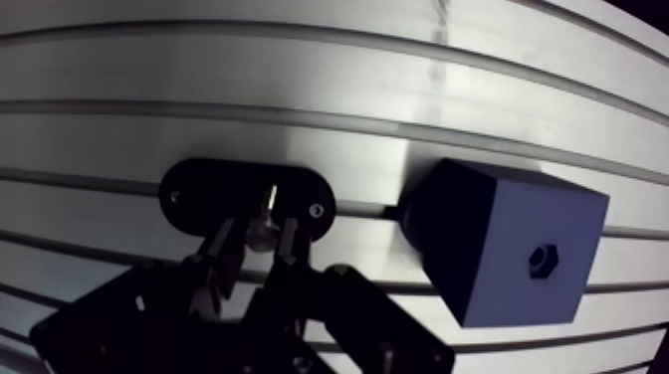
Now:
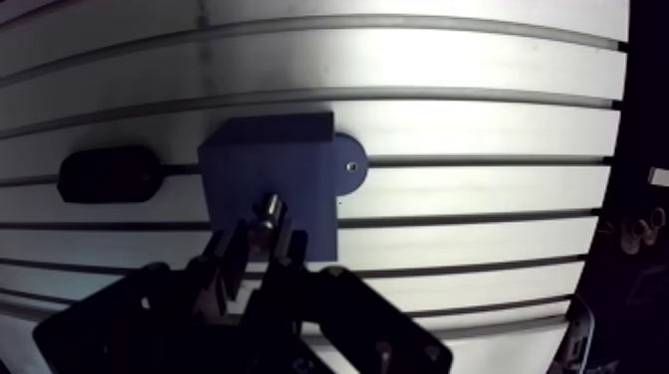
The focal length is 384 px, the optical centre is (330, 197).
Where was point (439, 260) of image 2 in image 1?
[576, 328]
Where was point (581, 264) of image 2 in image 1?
[663, 331]
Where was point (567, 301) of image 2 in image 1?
[645, 368]
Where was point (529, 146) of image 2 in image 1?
[655, 222]
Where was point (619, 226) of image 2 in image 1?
hidden
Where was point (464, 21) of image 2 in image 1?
[632, 106]
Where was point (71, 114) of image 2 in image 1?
[207, 100]
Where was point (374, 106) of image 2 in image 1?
[571, 172]
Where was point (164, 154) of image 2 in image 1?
[345, 186]
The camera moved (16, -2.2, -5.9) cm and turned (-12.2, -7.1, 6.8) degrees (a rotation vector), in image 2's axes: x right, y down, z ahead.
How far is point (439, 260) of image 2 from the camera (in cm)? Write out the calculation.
In image 1: (576, 328)
Lens distortion: too large to triangulate
Depth ~ 30.9 cm
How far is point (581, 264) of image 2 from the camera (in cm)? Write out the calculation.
In image 1: (663, 331)
Lens distortion: too large to triangulate
Depth ~ 31.1 cm
